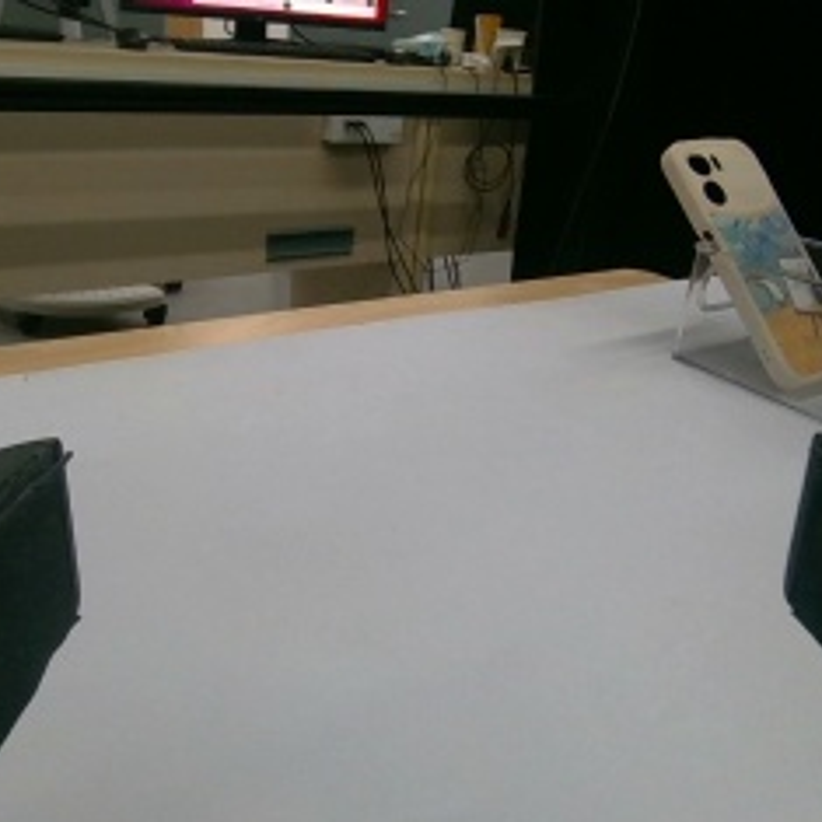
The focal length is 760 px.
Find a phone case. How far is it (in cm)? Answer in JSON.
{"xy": [711, 166], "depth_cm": 47.1}
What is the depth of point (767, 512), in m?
0.322
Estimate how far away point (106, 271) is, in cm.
146.1
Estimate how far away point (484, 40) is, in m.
1.827
